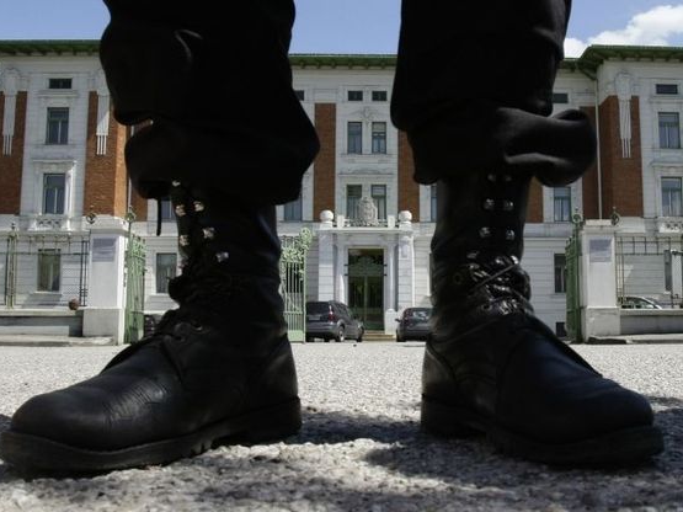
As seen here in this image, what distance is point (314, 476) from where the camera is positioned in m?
1.00

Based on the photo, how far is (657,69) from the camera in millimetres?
24677

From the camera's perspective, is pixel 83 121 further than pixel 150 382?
Yes

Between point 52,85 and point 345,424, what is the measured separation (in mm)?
26146

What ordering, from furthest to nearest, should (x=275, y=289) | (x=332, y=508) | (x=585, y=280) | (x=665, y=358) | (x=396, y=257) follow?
(x=396, y=257), (x=585, y=280), (x=665, y=358), (x=275, y=289), (x=332, y=508)

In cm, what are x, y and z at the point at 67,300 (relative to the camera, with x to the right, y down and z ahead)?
(-863, 141, 2252)

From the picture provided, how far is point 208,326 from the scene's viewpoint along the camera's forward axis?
3.92 feet

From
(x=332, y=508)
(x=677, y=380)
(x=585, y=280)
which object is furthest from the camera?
(x=585, y=280)

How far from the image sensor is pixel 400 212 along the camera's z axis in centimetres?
2478

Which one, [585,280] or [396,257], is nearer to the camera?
[585,280]

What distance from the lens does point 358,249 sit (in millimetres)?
24087

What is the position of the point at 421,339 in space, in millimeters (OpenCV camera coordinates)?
(2042, 2119, 18091)

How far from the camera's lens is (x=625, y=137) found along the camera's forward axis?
79.8 ft

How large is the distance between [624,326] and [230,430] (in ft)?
41.1

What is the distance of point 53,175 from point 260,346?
25.6 meters

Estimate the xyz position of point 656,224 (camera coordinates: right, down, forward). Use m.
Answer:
(10.81, -1.08, 24.18)

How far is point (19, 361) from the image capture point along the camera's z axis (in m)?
6.28

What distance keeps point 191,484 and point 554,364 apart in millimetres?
559

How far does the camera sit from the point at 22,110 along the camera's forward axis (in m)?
24.6

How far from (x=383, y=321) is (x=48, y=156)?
12787 mm

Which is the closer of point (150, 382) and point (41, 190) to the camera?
point (150, 382)

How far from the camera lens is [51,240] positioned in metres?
24.0

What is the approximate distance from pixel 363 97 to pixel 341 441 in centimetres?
2494
